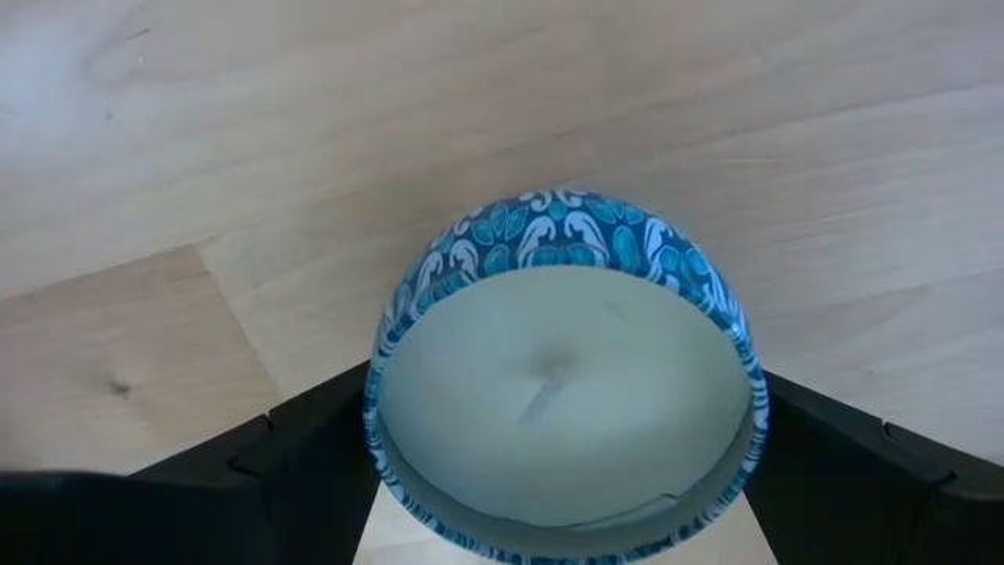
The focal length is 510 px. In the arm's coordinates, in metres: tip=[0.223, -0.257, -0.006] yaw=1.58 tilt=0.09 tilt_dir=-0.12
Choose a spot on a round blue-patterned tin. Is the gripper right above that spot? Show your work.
Round blue-patterned tin: at (563, 377)
Going straight down, the gripper lands at: (553, 375)
Offset right in the image ≈ 0.000 m
Offset up in the image ≈ 0.015 m
Image right, in the arm's axes = (cos(yaw), sin(yaw)) = (cos(1.58), sin(1.58)) = (-0.009, 1.000)
Image up, in the arm's axes = (-sin(yaw), cos(yaw)) = (-1.000, -0.009)
Move = offset right × image right + offset up × image up = 0.000 × (-0.009, 1.000) + 0.015 × (-1.000, -0.009) = (-0.015, 0.000) m
Target = tip + move = (0.223, -0.257) + (-0.015, 0.000) = (0.208, -0.257) m
Length of the move = √((-0.015)² + 0.000²) = 0.015 m
Lined up (within 0.02 m)? 0.015 < 0.02, so yes
